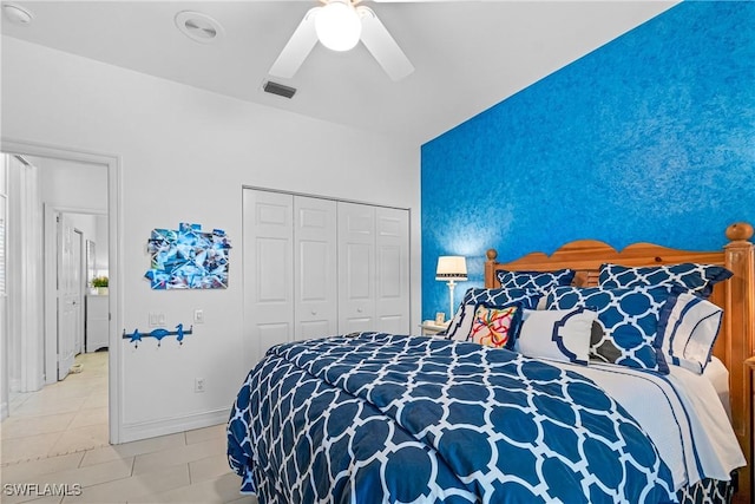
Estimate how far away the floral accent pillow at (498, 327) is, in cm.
229.1
